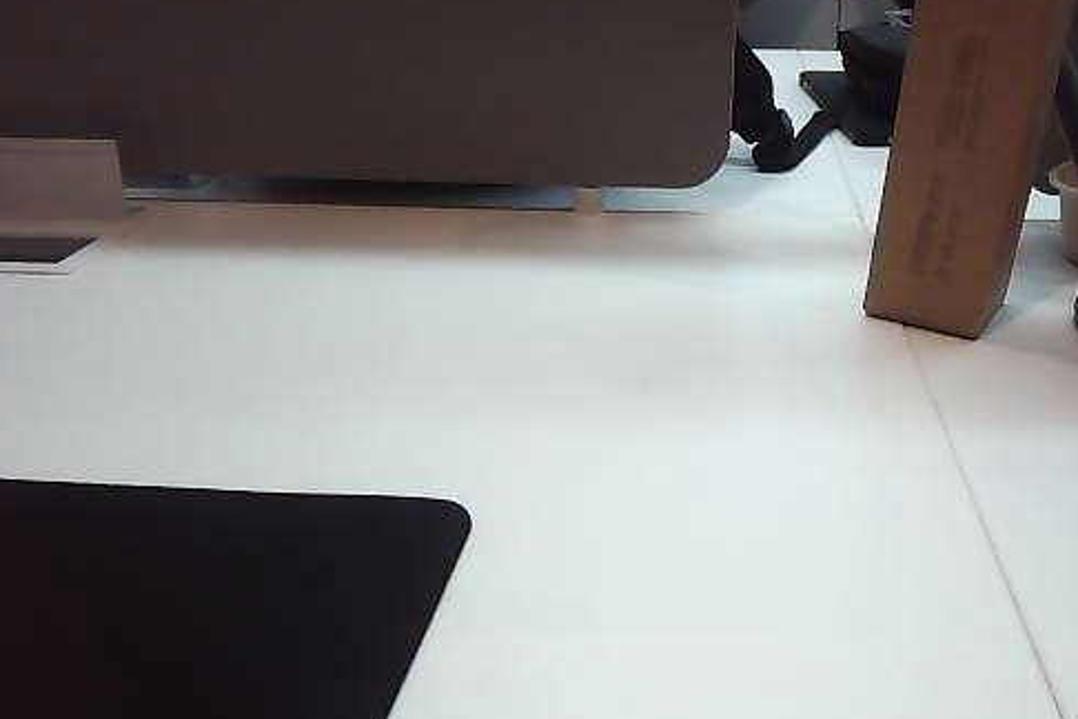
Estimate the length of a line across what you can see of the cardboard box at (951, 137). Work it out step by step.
True span ~ 7.2 cm
Endpoints: (895, 125), (1036, 156)
Span in the image = sqrt((1036 - 895)**2 + (156 - 125)**2) = 144 px
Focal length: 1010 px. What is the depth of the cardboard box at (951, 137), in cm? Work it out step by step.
Depth = focal length * true span / span in the image = 1010 * 7.2 / 144 = 50.5 cm
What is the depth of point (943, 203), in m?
0.532
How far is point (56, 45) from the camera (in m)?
0.685
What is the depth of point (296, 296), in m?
0.598
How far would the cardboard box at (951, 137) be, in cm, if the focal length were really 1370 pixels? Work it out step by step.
Depth = focal length * true span / span in the image = 1370 * 7.2 / 144 = 68.5 cm
